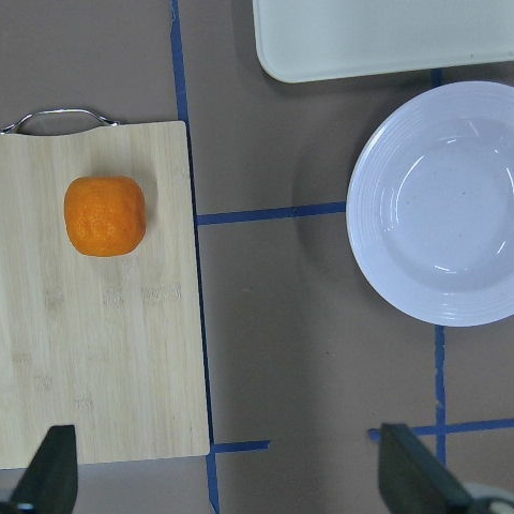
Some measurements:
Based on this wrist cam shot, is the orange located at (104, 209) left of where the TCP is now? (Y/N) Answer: Y
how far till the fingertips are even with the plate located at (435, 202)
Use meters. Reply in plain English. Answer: Along the gripper's pointing direction, the plate located at (435, 202) lies ahead of the fingertips by 0.328 meters.
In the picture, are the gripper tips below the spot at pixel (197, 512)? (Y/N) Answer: N.
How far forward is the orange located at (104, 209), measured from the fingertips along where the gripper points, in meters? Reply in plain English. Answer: The approach-axis offset between the TCP and the orange located at (104, 209) is 0.252 meters.
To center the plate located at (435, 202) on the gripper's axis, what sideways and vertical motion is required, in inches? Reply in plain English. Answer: The in-plane displacement from the gripper axis to the plate located at (435, 202) amounts to 8.9 inches right and 2.9 inches up.
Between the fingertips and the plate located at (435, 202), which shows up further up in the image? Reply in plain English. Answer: The plate located at (435, 202) is further up in the image.
